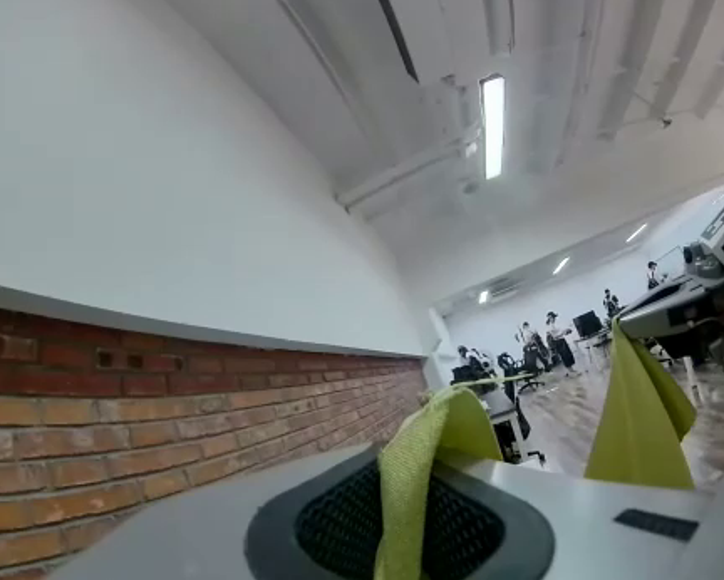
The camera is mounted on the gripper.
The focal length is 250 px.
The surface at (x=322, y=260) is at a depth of 139.3 cm.
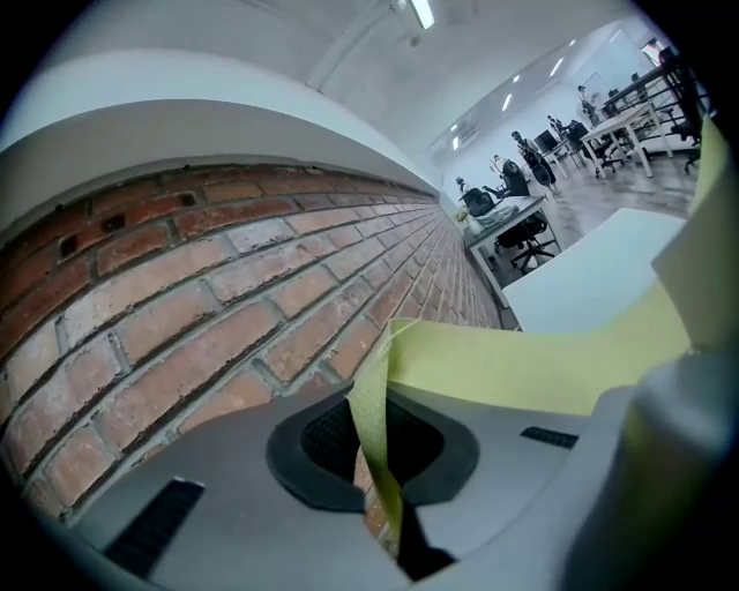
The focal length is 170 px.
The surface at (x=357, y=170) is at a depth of 56.5 cm.
